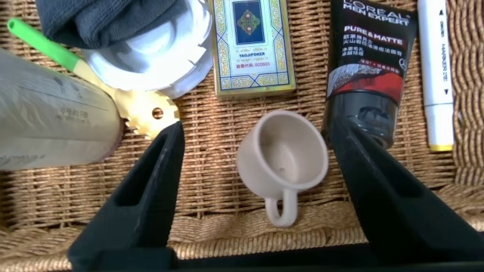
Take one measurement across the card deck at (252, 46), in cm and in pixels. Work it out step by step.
Physical size ≈ 6.1 cm
Edges: (212, 50), (290, 44)
Size in the image = √((290 − 212)² + (50 − 44)²) = 78 px
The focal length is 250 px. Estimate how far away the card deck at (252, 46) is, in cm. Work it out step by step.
Distance = focal length × physical size ÷ size in the image = 250 × 6.1 ÷ 78 = 19.6 cm
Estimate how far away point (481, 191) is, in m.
0.17
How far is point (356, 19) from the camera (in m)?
0.19
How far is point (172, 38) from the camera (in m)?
0.19
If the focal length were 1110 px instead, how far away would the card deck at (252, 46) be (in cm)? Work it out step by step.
Distance = focal length × physical size ÷ size in the image = 1110 × 6.1 ÷ 78 = 86.8 cm
